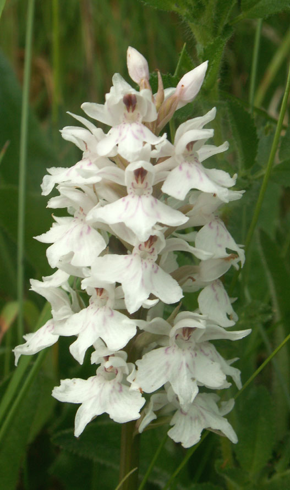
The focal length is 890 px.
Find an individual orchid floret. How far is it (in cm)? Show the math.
Location: (184, 360)
Endpoints: (138, 360), (238, 370)
Apparent size = √((238 − 138)² + (370 − 360)²) = 100 px
Physical size ≈ 1.6 cm
Depth = focal length × physical size ÷ apparent size = 890 × 1.6 ÷ 100 = 14.2 cm
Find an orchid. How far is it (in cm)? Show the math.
Location: (143, 262)
Endpoints: (132, 48), (146, 424)
Apparent size = √((146 − 132)² + (424 − 48)²) = 376 px
Physical size ≈ 6.0 cm
Depth = focal length × physical size ÷ apparent size = 890 × 6.0 ÷ 376 = 14.2 cm
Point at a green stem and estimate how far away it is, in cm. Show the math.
Location: (254, 64)
Endpoints: (251, 112), (260, 18)
Apparent size = √((260 − 251)² + (112 − 18)²) = 94 px
Physical size ≈ 2.0 cm
Depth = focal length × physical size ÷ apparent size = 890 × 2.0 ÷ 94 = 18.9 cm
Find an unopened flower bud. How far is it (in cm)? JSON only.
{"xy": [190, 84], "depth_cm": 14.3}
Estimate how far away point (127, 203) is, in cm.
13.7
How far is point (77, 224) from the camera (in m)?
0.146
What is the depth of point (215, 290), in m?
0.149
